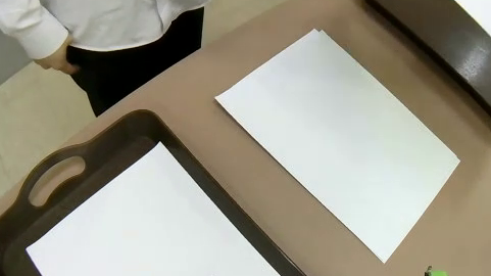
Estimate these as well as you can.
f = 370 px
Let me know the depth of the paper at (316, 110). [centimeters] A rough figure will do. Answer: It's 50cm away.
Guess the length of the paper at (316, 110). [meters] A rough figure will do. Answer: Best guess, 0.30m.
